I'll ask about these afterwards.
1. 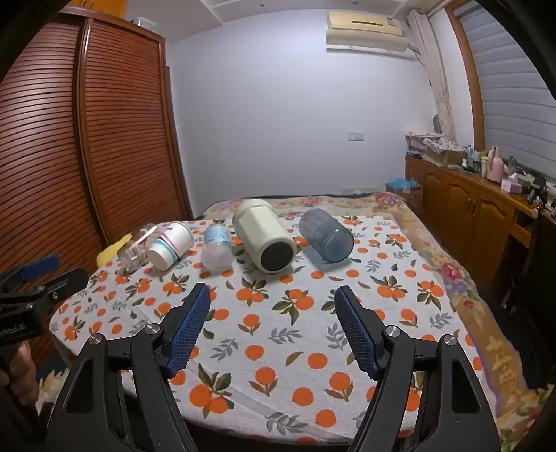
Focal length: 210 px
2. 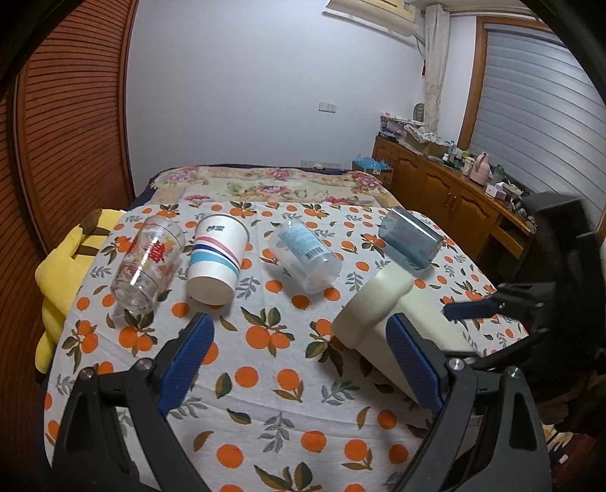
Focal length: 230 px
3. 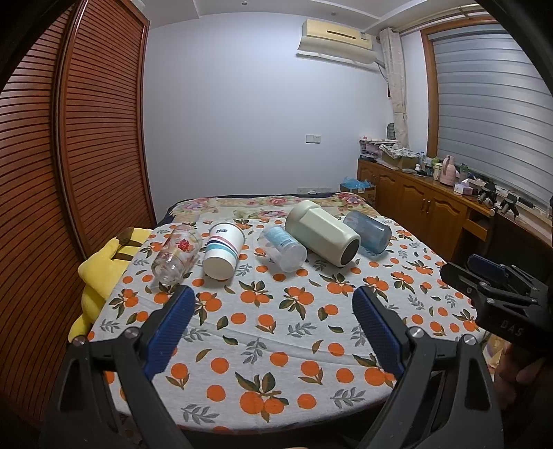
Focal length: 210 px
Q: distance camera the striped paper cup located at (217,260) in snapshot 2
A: ~8.5 inches.
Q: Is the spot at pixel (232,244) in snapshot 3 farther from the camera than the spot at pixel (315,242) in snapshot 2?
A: Yep.
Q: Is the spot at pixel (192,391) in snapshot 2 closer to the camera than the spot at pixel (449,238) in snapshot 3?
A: Yep.
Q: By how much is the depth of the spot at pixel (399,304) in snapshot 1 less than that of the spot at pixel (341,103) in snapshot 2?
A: 64.4 inches.
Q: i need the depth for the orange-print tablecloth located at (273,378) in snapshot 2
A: ~7.2 inches.
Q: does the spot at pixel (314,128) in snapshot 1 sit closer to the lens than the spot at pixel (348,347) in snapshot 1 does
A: Nope.
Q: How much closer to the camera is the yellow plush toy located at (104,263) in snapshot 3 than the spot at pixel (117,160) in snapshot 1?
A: 14.5 inches.
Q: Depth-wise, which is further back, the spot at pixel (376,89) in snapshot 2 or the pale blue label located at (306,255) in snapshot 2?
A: The spot at pixel (376,89) in snapshot 2.
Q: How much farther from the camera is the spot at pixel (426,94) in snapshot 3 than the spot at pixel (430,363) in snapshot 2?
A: 52.5 inches.
